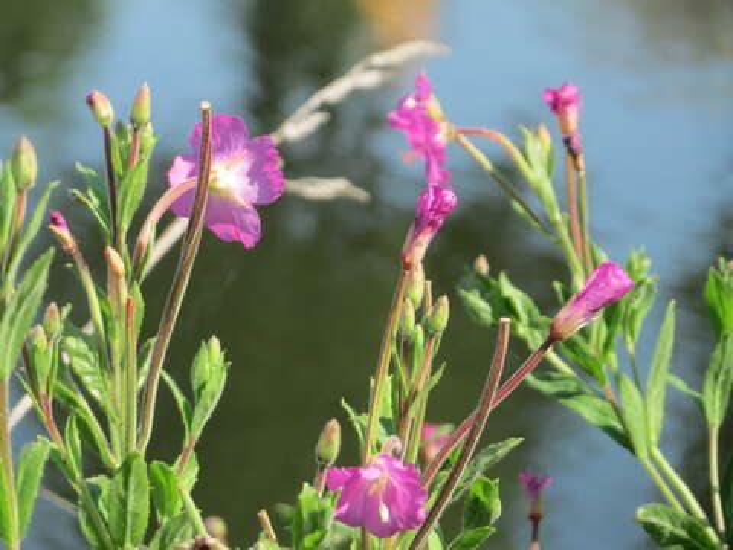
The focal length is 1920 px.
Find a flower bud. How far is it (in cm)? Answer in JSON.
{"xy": [591, 300], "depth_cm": 39.3}
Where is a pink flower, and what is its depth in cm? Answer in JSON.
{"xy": [231, 179], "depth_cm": 41.1}
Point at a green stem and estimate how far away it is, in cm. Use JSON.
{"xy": [177, 280], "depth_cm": 36.1}
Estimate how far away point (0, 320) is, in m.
0.346
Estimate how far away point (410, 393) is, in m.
0.393
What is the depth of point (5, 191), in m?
0.372
